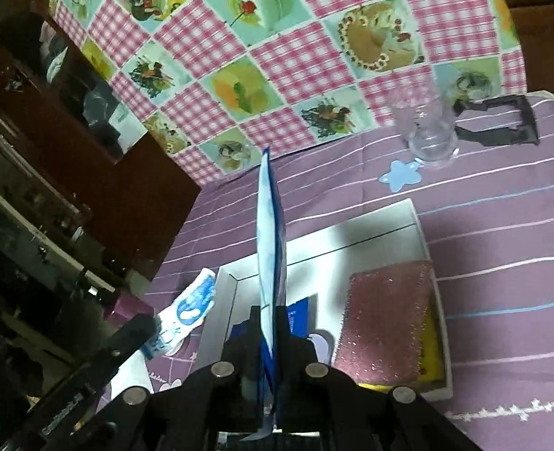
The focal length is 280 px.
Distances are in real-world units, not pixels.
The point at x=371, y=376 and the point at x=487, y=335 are 10.7 centimeters apart.
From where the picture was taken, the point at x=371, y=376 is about 18.1 centimeters away.
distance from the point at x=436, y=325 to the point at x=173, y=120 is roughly 58.4 centimeters
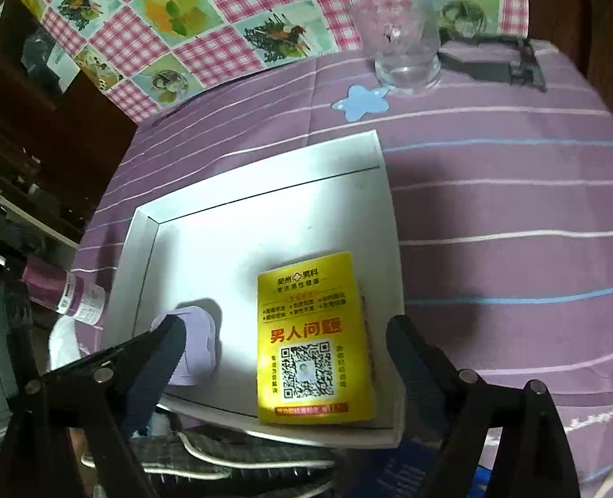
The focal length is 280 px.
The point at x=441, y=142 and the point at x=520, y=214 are 8.9 centimeters apart.
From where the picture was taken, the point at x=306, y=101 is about 29.7 centimeters away.
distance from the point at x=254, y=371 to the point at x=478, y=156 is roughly 23.4 centimeters
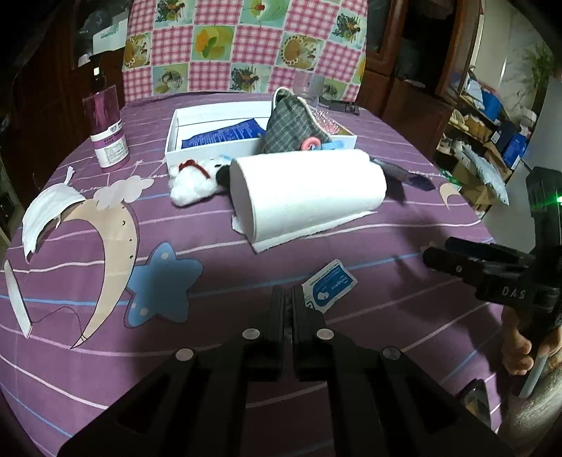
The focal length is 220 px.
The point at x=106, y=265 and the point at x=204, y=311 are 11.1 centimeters apart.
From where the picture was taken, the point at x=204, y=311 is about 14.1 centimeters away.
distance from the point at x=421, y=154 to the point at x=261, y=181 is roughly 46.1 centimeters
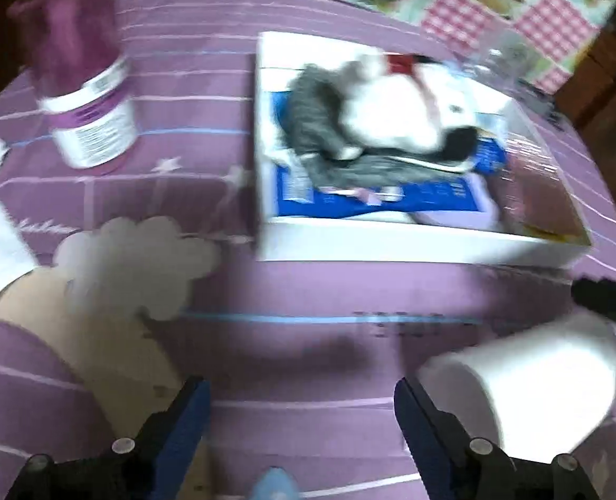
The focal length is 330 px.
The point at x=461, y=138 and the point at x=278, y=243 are 10.6 centimeters apart.
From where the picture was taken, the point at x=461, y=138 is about 14.4 centimeters away.
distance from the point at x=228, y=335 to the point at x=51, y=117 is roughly 16.0 centimeters
